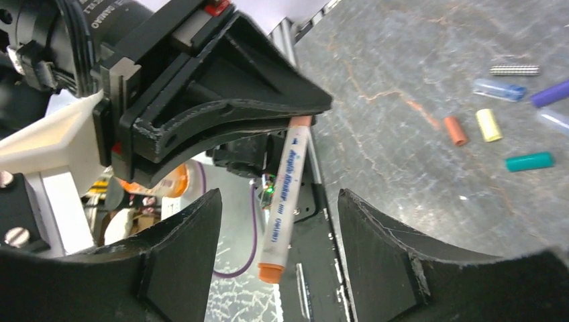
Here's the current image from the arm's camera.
the small spring horizontal side vs hand = Right.
remaining TCP advance to the small spring = 0.16 metres.
